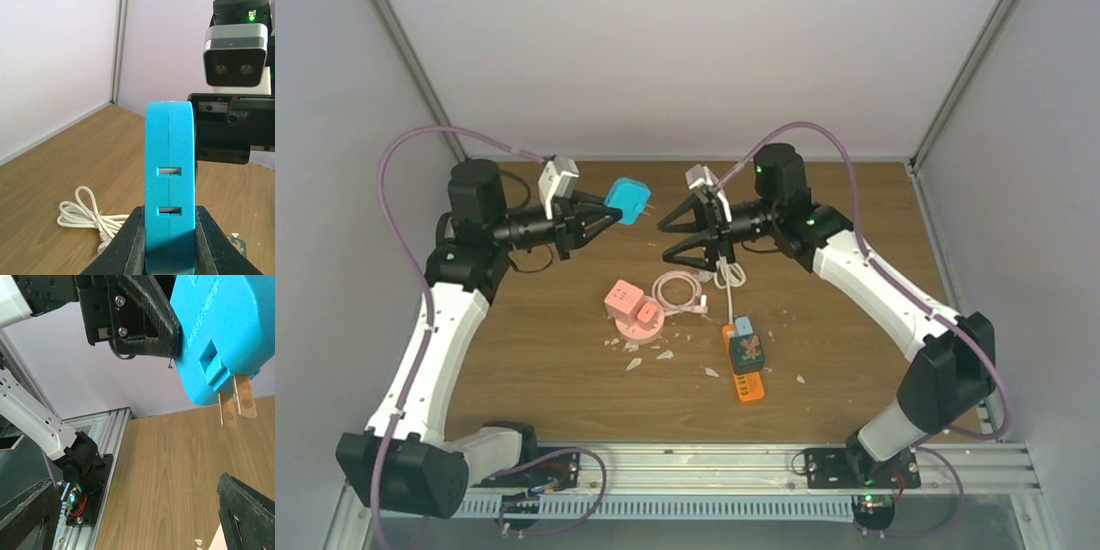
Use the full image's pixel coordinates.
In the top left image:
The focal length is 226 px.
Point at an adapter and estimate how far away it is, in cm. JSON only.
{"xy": [170, 190], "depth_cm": 7.2}
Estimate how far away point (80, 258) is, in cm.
41.9
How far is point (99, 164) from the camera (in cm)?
62.8
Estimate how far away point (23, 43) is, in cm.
50.2
